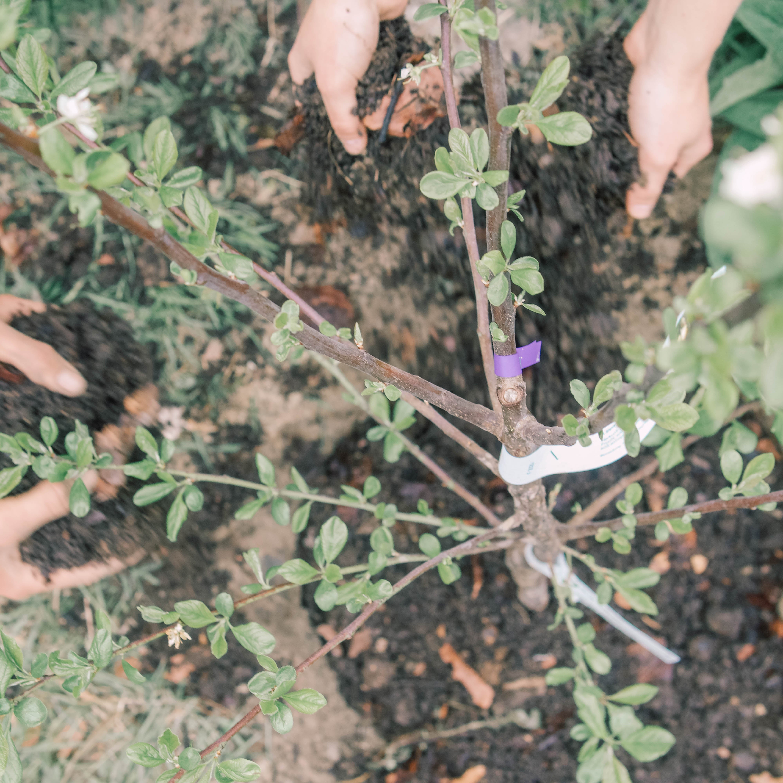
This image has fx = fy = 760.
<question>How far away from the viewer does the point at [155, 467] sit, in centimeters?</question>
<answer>48.4</answer>
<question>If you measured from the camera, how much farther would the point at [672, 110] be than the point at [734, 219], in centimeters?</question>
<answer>38.1</answer>
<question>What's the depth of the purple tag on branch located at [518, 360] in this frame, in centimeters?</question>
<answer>43.2</answer>
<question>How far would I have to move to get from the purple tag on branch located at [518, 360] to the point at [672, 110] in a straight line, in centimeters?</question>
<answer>34.5</answer>
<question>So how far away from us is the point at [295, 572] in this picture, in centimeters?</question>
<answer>44.8</answer>
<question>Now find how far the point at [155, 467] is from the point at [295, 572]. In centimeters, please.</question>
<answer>11.6</answer>
